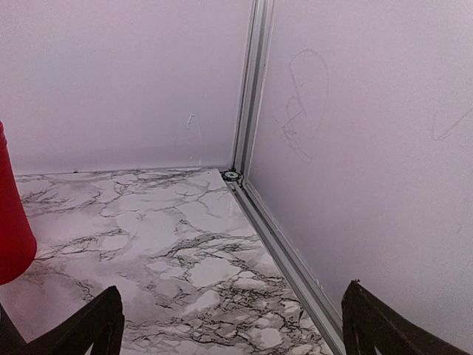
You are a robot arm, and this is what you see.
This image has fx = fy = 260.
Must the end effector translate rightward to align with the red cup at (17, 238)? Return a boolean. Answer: false
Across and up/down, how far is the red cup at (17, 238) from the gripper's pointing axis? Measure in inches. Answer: Shift 9.1 inches to the left and 2.5 inches down.
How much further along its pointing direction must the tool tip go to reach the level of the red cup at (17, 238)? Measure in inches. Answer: Roughly 3.6 inches ahead of the tips.
